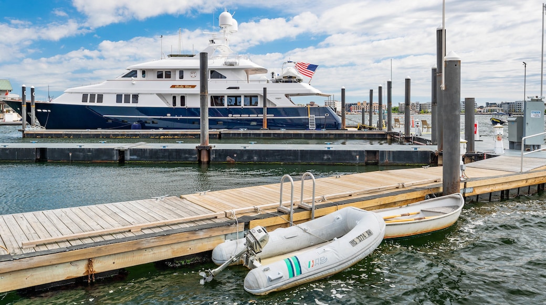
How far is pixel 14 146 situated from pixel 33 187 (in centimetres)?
734

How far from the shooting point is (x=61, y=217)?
6258 millimetres

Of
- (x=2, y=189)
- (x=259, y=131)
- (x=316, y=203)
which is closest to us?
(x=316, y=203)

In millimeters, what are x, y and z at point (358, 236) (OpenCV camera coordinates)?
(1173, 1152, 5645)

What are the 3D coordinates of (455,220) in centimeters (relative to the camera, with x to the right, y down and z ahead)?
(333, 123, 754)

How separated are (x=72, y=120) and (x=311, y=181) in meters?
26.6

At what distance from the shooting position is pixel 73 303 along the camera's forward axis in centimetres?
470

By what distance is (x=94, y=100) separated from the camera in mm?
30344

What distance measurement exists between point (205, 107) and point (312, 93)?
1571 centimetres

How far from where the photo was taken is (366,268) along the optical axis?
5867 mm

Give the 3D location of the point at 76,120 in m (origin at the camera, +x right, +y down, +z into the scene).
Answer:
(-14.63, -2.41, 30.81)

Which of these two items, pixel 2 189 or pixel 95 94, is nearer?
pixel 2 189

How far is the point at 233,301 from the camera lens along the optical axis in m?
4.85

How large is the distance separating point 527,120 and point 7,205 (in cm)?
1536

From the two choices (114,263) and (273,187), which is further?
(273,187)

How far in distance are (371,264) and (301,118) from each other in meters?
24.8

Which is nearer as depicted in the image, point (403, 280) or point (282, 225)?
point (403, 280)

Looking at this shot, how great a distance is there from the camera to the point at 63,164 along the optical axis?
648 inches

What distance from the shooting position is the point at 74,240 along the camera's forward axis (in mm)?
5195

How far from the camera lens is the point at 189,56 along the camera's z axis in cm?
3119

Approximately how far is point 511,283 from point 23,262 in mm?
5958

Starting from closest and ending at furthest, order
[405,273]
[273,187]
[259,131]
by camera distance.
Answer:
[405,273] < [273,187] < [259,131]

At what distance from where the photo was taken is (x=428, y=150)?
1580 cm
